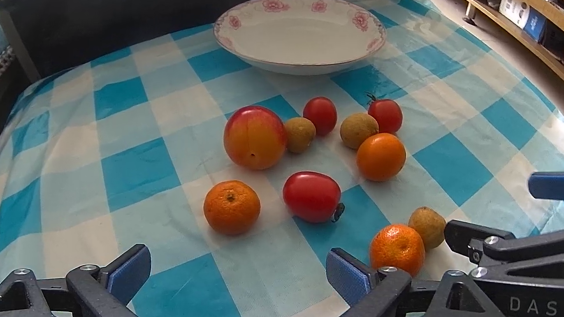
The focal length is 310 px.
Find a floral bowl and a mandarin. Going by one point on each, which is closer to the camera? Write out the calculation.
Floral bowl: pixel (300, 8), depth: about 34.5 cm
Mandarin: pixel (231, 207), depth: about 17.7 cm
Compare the depths: 17.7 < 34.5
Closer to the camera: mandarin
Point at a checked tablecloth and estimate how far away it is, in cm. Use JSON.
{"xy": [142, 170], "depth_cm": 22.9}
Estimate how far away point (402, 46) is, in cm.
30.6
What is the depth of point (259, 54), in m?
0.304
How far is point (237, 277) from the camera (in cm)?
17.4
